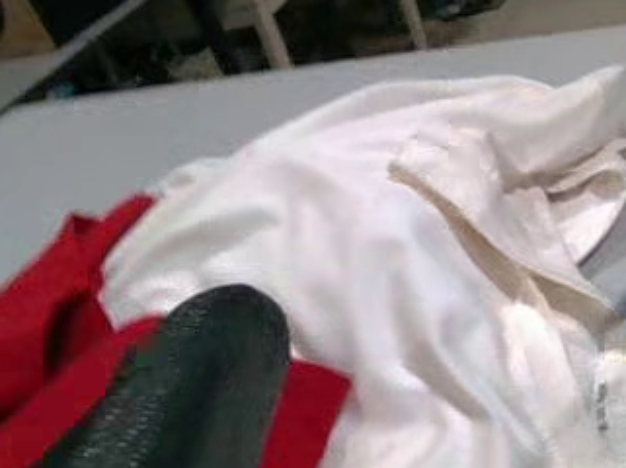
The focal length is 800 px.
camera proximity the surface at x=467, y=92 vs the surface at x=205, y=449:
surface at x=205, y=449
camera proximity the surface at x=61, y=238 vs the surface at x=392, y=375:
surface at x=392, y=375
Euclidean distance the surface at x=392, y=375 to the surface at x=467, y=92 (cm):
18.6
